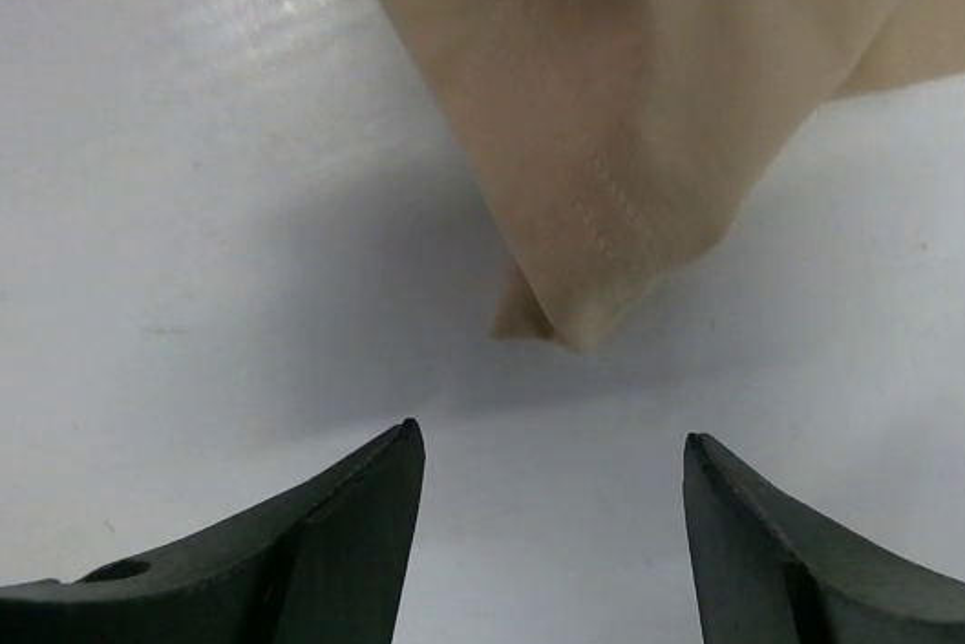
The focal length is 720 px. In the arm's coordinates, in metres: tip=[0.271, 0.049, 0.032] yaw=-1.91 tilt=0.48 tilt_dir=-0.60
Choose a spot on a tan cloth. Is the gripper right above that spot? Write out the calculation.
Tan cloth: pixel (622, 68)
Spot straight below the gripper: (542, 390)
Gap right in the picture ≈ 0.016 m
Gap up in the picture ≈ 0.072 m
Picture right, in the arm's axes = (cos(yaw), sin(yaw)) = (cos(-1.91), sin(-1.91)) = (-0.333, -0.943)
Picture up, in the arm's axes = (-sin(yaw), cos(yaw)) = (0.943, -0.333)
Move = gap right * picture right + gap up * picture up = 0.016 * (-0.333, -0.943) + 0.072 * (0.943, -0.333) = (0.063, -0.039) m
Target = tip + move = (0.271, 0.049) + (0.063, -0.039) = (0.334, 0.010) m
Distance to move = sqrt(0.063^2 + (-0.039)^2) = 0.074 m
Lined up (within 0.02 m)? 0.074 >= 0.02, so no
